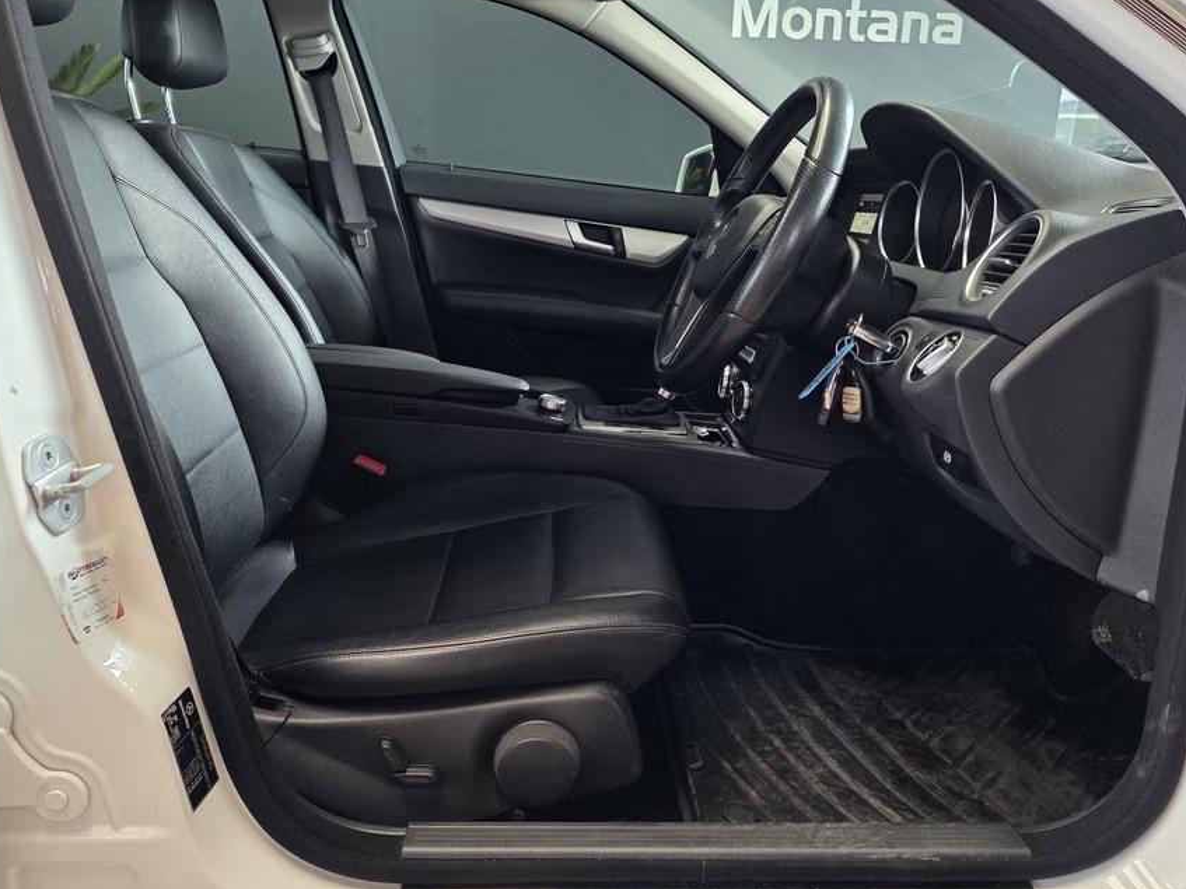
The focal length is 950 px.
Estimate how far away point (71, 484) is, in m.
0.604
